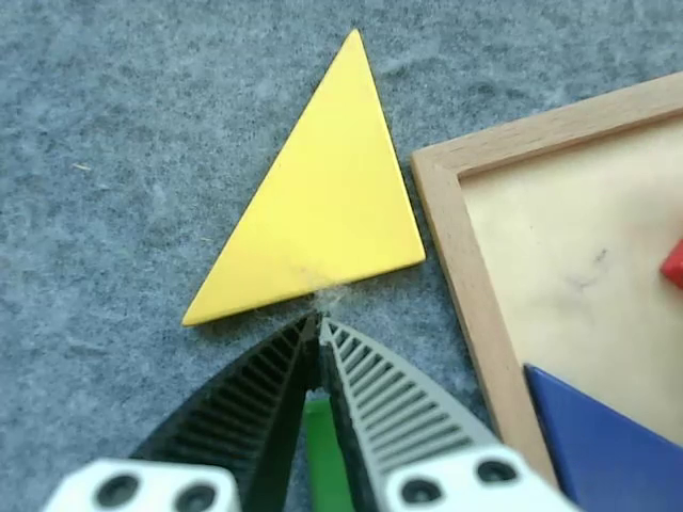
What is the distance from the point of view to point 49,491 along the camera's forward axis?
13.4cm

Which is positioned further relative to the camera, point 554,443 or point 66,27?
point 66,27

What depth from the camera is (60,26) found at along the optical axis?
0.147m

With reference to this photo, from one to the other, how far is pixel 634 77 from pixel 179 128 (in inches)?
5.18

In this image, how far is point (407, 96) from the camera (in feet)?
0.459

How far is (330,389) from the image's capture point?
0.356ft

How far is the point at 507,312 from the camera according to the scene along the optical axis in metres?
0.131

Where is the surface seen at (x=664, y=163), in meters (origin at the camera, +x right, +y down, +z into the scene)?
(0.089, -0.025, 0.132)

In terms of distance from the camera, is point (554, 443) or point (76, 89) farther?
point (76, 89)

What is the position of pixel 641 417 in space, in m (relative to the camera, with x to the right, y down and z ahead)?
(0.079, 0.042, 0.127)

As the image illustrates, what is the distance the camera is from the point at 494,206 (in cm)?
13.3

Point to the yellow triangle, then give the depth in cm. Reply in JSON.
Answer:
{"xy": [321, 204], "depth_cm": 13.0}

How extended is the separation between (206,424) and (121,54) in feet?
0.379

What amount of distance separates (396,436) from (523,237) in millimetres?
75

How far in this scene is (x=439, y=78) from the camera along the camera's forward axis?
14.0 cm

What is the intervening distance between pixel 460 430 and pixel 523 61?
4.26 inches

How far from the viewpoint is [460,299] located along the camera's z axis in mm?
126
